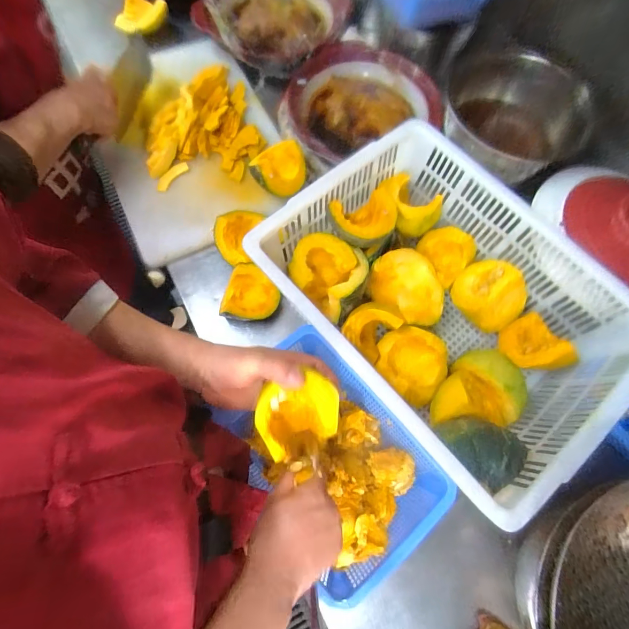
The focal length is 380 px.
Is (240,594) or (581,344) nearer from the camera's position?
(240,594)

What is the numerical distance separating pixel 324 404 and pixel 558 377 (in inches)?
17.39

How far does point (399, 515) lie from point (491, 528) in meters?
0.164

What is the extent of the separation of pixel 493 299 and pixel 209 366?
17.74 inches

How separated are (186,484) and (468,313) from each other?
1.638ft

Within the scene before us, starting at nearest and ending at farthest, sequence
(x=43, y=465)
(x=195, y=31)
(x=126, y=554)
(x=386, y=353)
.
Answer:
1. (x=43, y=465)
2. (x=126, y=554)
3. (x=386, y=353)
4. (x=195, y=31)

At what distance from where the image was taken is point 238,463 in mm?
407

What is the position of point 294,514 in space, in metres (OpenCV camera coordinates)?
(-0.018, 0.190, 0.362)

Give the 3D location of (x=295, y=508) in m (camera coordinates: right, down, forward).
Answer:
(-0.018, 0.187, 0.367)

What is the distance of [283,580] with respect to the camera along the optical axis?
1.101 ft

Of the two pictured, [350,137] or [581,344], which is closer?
[581,344]

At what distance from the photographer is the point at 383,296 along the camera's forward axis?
66.6cm

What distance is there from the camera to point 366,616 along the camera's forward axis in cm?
52.2

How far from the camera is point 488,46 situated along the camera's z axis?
73.3 cm

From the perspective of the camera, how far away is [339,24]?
2.913 feet

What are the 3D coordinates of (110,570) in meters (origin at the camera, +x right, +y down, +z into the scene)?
(-0.114, 0.144, 0.215)

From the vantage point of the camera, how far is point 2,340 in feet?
0.669

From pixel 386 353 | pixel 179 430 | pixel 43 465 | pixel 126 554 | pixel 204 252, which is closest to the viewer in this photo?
pixel 43 465

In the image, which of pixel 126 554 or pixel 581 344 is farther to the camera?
pixel 581 344

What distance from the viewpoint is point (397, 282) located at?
2.111 ft

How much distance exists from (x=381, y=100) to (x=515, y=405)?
0.617m

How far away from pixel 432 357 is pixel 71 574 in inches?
19.98

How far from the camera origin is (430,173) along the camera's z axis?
2.146 ft
